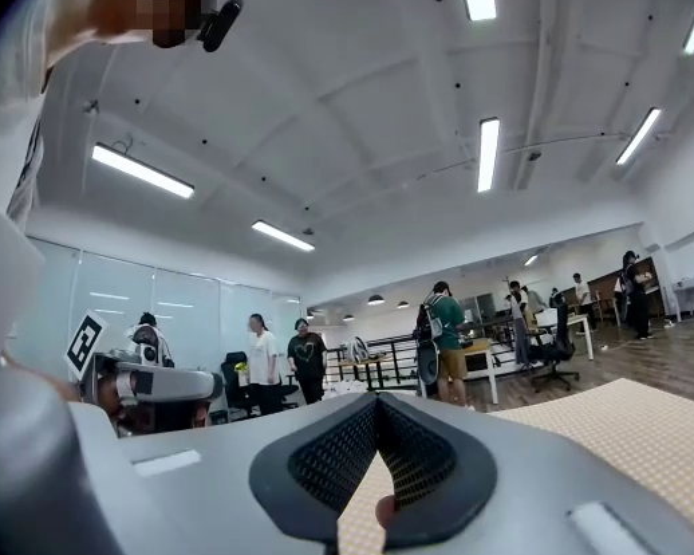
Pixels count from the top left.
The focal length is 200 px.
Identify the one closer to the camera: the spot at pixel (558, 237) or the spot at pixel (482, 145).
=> Between the spot at pixel (558, 237) and the spot at pixel (482, 145), the lens is nearest to the spot at pixel (482, 145).
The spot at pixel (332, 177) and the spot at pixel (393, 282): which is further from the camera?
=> Of the two, the spot at pixel (332, 177) and the spot at pixel (393, 282), the farther is the spot at pixel (393, 282).
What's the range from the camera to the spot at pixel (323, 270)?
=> The z-distance from the camera to the spot at pixel (323, 270) is 494 cm.
